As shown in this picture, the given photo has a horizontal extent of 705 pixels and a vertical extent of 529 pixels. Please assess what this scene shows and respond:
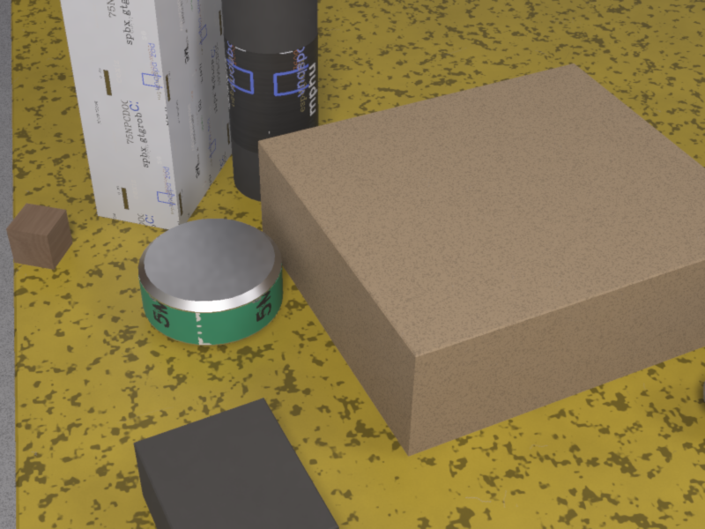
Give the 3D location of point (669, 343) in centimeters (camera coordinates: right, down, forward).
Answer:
(18.1, 4.5, 61.3)

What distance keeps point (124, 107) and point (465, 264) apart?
9.33 inches

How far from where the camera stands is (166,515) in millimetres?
485

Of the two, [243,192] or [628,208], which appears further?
[243,192]

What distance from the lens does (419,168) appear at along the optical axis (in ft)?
2.09

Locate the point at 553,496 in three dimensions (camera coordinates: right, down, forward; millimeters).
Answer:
(103, 119, 548)

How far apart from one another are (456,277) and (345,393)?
0.10 m

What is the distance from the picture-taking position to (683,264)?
0.57 meters

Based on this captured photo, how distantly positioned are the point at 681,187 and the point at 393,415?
0.722 ft

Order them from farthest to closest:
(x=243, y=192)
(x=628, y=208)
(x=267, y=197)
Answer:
(x=243, y=192)
(x=267, y=197)
(x=628, y=208)

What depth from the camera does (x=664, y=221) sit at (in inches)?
23.69

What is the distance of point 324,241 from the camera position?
59.5cm

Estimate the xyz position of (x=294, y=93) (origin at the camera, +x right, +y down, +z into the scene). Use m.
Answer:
(-0.037, -0.109, 0.684)

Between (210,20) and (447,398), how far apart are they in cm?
30.0

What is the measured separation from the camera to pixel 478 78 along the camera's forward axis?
0.87 m

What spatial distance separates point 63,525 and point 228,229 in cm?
20.7

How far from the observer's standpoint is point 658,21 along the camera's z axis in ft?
3.11

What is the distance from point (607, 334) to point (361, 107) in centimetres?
32.6

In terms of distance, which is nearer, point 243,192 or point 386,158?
point 386,158

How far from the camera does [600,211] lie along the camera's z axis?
23.95 inches

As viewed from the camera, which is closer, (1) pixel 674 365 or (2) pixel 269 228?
(1) pixel 674 365

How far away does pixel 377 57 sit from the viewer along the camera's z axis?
0.89m

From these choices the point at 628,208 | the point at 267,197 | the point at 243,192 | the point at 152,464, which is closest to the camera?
the point at 152,464
